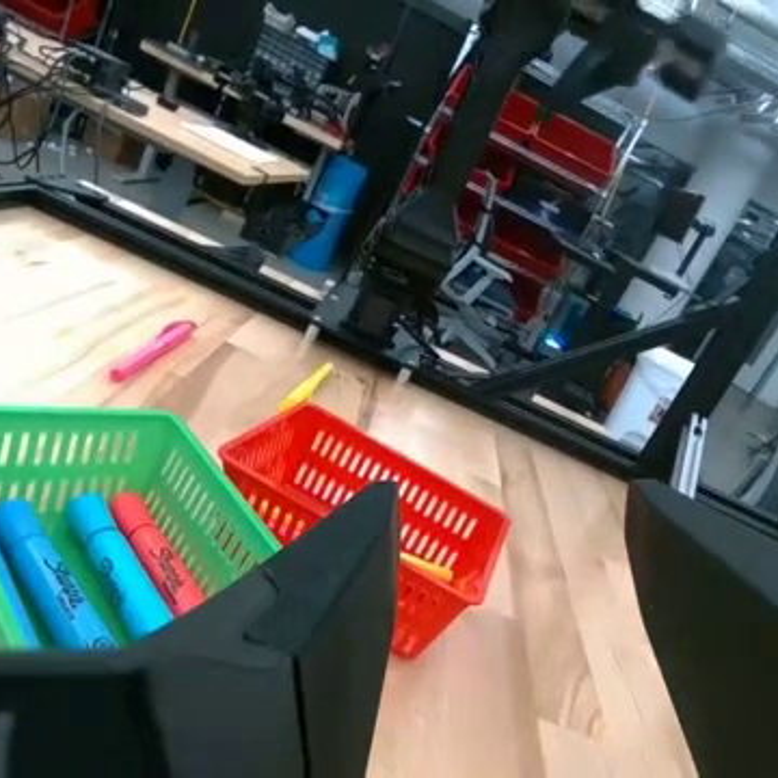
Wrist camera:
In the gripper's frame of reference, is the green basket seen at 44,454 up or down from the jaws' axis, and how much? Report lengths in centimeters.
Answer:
The gripper's vertical error to the green basket seen at 44,454, expressed in its own frame, is 7.9 cm down.
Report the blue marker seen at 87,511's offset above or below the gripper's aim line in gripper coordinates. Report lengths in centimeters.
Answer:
The up/down offset of the blue marker seen at 87,511 from the tool axis, in the gripper's own frame, is 10.6 cm down.
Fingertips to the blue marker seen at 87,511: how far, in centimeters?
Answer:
The fingertips are 28.2 cm from the blue marker seen at 87,511.
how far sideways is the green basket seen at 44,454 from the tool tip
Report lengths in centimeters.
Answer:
Just about 19.9 cm left.
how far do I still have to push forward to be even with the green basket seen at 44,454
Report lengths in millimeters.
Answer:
Around 192 mm forward.
